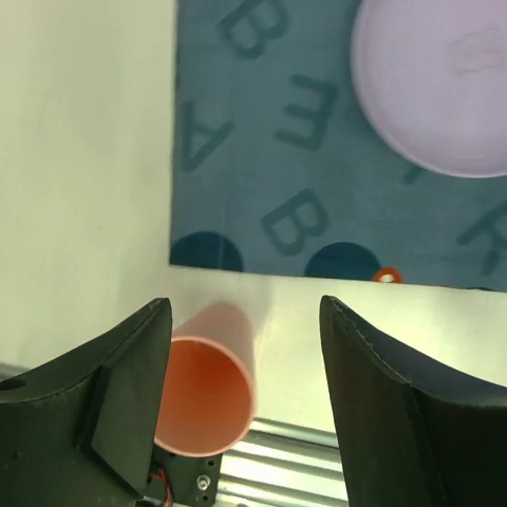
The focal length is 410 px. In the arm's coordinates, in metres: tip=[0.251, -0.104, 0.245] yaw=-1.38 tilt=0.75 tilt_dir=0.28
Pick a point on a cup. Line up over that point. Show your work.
Cup: pixel (205, 393)
Spot straight below the gripper: (268, 243)
Offset right in the picture ≈ -0.048 m
Offset up in the picture ≈ -0.117 m
Picture right, in the arm's axes = (cos(yaw), sin(yaw)) = (cos(-1.38), sin(-1.38)) = (0.190, -0.982)
Picture up, in the arm's axes = (-sin(yaw), cos(yaw)) = (0.982, 0.190)
Move = offset right × picture right + offset up × picture up = -0.048 × (0.190, -0.982) + (-0.117) × (0.982, 0.190) = (-0.124, 0.025) m
New position = tip + move = (0.251, -0.104) + (-0.124, 0.025) = (0.127, -0.079) m
Distance to move = √((-0.124)² + 0.025²) = 0.126 m
Lined up to begin with (within 0.02 m)? 0.126 ≥ 0.02, so no
